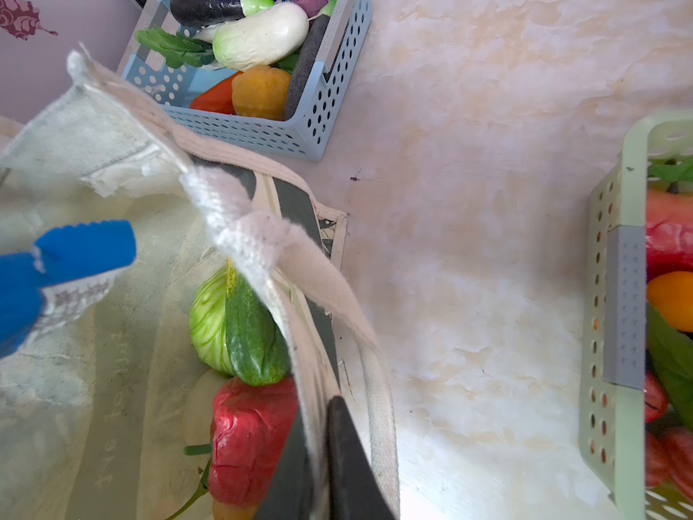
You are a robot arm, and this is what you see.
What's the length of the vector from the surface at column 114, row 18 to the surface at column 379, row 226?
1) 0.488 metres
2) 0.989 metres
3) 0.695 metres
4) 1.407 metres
3) 0.695 metres

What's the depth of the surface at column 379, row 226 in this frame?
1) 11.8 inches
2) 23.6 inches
1) 11.8 inches

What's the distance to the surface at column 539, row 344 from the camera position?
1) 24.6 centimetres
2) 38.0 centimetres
1) 24.6 centimetres

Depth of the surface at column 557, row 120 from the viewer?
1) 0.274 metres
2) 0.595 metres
1) 0.274 metres

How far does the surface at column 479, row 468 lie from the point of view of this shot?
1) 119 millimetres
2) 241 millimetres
2) 241 millimetres

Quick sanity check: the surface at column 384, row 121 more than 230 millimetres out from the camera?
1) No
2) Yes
2) Yes

